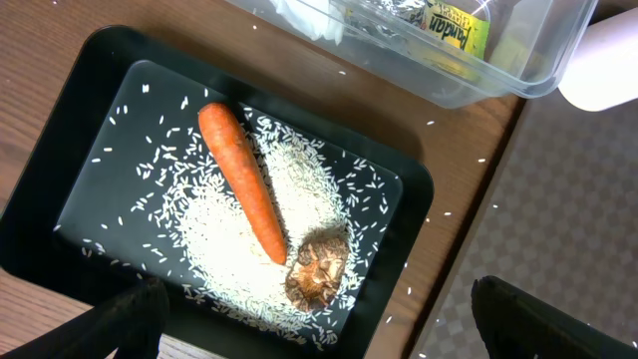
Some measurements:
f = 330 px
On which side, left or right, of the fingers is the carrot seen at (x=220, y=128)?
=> Pretty sure it's left.
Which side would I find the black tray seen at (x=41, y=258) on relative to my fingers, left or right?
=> Left, as far as I can tell.
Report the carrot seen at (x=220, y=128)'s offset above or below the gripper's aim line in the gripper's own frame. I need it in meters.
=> That's 0.002 meters up, gripper frame.
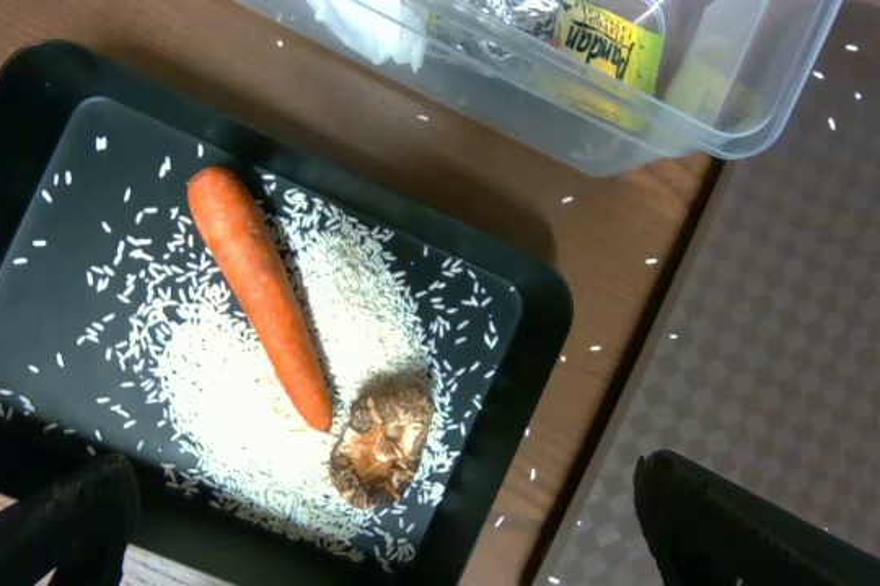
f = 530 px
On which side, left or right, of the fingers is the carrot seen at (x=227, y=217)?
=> Pretty sure it's left.
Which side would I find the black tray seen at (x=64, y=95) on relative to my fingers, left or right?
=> Left, as far as I can tell.
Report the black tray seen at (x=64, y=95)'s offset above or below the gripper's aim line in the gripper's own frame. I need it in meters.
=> That's 0.048 meters up, gripper frame.
